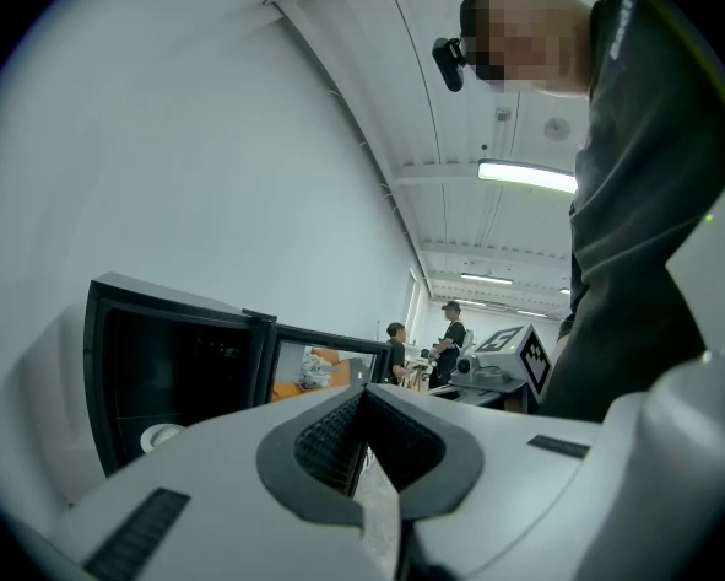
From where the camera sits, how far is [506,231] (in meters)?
2.42

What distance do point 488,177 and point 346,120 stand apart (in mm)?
1413

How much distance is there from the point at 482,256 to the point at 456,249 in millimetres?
479

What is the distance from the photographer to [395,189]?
2136mm

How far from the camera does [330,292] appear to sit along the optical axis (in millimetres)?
1513

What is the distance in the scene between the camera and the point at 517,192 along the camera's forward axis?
171.8cm

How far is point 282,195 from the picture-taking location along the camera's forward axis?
1.01m

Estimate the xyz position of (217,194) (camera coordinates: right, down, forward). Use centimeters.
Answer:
(-68.3, -45.6, 68.6)

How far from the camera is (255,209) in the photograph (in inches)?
34.62

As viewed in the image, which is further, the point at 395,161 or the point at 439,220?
the point at 439,220

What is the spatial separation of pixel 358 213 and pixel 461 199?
1528 millimetres

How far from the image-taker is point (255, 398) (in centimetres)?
36.4

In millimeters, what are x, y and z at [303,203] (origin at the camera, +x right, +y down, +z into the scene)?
(-398, -592, 1156)

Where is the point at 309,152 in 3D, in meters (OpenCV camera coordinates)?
(-0.371, -0.977, 1.111)

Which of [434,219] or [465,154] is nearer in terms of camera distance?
[465,154]

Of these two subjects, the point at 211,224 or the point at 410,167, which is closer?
the point at 211,224

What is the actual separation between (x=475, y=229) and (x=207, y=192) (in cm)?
324.6

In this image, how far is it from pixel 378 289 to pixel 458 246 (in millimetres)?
1977

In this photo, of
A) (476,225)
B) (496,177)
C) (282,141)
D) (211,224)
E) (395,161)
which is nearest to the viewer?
(211,224)

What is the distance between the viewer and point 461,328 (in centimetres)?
214.0

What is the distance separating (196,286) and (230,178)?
549 mm

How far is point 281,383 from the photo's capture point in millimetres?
427

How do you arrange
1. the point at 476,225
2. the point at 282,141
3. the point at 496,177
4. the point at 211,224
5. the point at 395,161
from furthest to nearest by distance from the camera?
the point at 476,225, the point at 395,161, the point at 496,177, the point at 282,141, the point at 211,224
